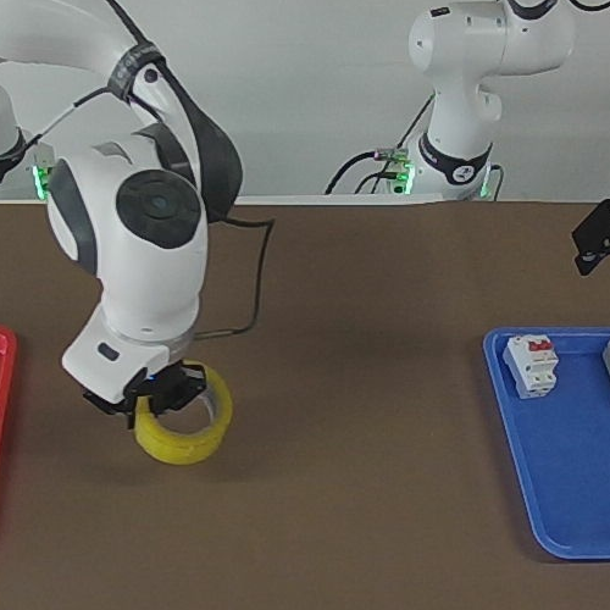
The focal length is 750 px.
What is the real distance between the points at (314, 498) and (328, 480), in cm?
3.3
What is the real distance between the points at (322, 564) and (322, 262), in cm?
48.2
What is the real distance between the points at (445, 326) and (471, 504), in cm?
28.2
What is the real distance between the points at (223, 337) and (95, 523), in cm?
32.7
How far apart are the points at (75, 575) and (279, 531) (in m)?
0.25
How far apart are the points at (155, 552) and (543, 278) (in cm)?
72.5
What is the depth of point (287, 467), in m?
0.96
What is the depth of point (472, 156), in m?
1.29
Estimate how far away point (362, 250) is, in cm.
119.4
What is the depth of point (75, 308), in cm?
111.5
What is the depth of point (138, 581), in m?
0.88
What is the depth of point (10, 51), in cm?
71.7
